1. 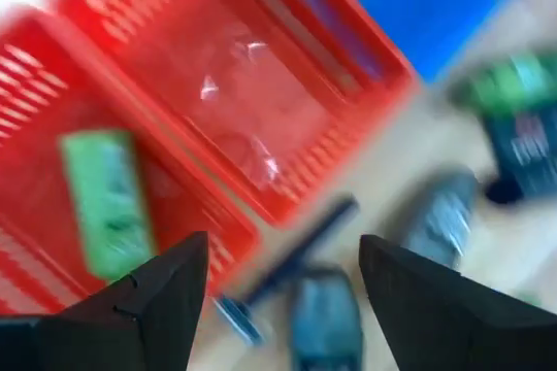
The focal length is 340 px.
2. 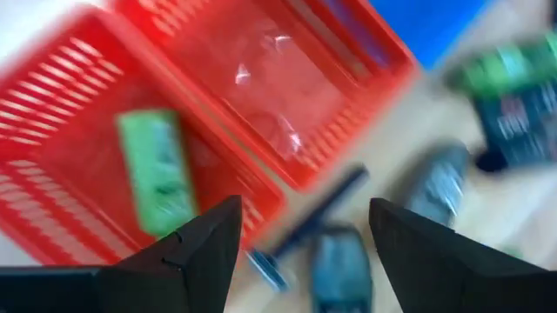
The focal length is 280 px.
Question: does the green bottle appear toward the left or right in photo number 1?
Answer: right

